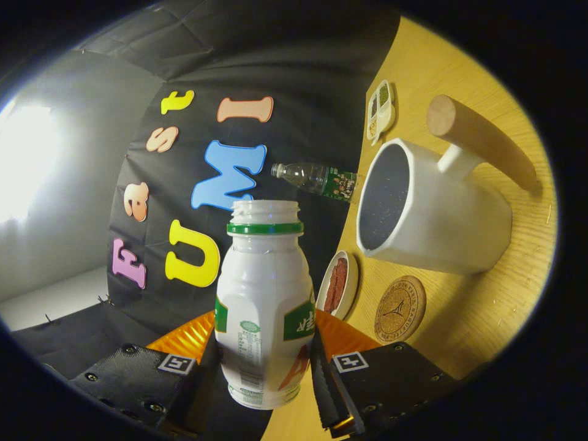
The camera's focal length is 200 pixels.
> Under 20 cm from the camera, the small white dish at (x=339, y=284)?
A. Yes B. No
B
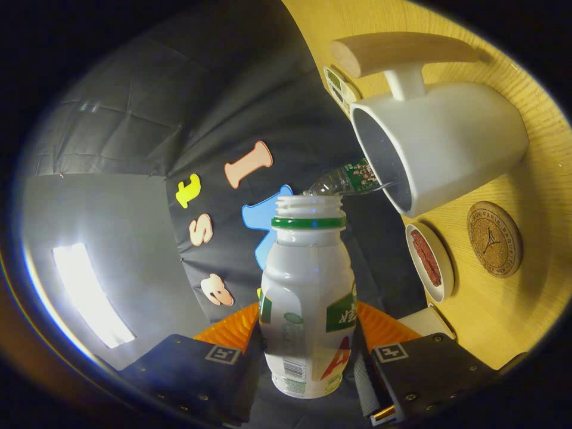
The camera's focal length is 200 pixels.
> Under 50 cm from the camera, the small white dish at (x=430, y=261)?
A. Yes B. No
A
